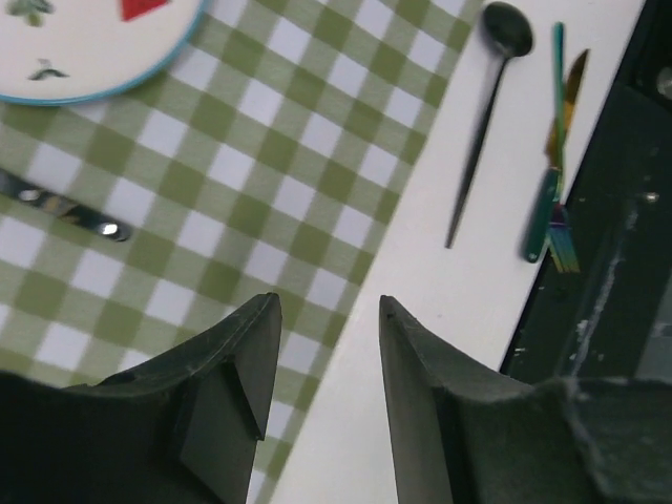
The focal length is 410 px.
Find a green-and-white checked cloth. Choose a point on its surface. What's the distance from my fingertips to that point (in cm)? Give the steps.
Where the fingertips would meet: pixel (327, 300), depth ≈ 15.0 cm
Green-and-white checked cloth: pixel (255, 165), depth ≈ 28.5 cm
Forward = object depth - fingertip depth = 28.5 - 15.0 = 13.5 cm
Right of the fingertips ≈ -5.4 cm
Down from the fingertips ≈ -7.9 cm
Total distance = sqrt(forward^2 + right^2 + down^2) = sqrt(13.5^2 + (-5.4)^2 + (-7.9)^2) = 16.5 cm
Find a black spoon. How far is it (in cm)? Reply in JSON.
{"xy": [507, 26], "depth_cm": 31.8}
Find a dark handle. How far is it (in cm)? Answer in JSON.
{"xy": [477, 146], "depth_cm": 32.6}
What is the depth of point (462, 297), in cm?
33.2
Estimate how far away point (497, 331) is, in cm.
34.2
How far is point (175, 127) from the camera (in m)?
0.270
